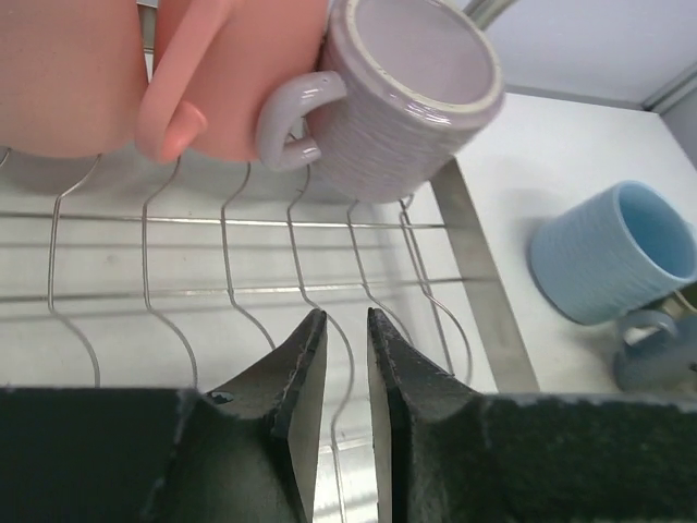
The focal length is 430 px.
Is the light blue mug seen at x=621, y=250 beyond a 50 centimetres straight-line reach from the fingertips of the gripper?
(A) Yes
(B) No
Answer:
B
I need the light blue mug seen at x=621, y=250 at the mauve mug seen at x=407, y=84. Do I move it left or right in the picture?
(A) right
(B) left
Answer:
B
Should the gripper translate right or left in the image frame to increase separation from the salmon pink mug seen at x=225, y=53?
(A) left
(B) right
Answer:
B
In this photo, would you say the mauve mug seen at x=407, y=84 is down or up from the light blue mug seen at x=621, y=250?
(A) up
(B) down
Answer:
A
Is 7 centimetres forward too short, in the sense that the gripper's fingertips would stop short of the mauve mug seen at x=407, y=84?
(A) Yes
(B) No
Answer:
A
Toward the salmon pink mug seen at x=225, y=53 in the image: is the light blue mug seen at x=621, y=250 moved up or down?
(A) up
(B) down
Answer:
A
